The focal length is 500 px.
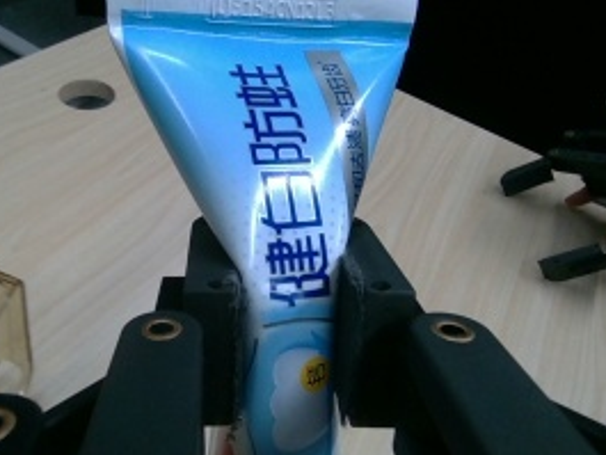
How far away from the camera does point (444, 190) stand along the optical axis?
461 millimetres

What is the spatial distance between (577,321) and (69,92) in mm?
453

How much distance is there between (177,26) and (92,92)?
39.6 centimetres

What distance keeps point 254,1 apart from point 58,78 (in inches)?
15.94

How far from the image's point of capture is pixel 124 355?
0.207ft

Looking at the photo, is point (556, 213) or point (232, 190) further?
point (556, 213)

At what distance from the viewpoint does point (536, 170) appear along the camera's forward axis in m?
0.455

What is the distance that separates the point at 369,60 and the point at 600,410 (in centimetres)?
32.8

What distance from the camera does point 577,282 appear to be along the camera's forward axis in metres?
0.420

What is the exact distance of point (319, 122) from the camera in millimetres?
90

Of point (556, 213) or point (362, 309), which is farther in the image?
point (556, 213)

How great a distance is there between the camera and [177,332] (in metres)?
0.069

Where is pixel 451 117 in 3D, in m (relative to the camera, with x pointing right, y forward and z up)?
(0.157, 0.558, 0.119)

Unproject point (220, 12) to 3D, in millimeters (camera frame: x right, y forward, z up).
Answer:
(-15, 90, 40)

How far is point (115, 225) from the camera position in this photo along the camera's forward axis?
32.8 cm

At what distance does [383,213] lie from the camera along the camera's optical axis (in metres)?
0.416

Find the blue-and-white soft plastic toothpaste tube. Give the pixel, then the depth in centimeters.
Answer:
(286, 206), 8.6 centimeters

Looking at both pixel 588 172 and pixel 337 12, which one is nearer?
pixel 337 12
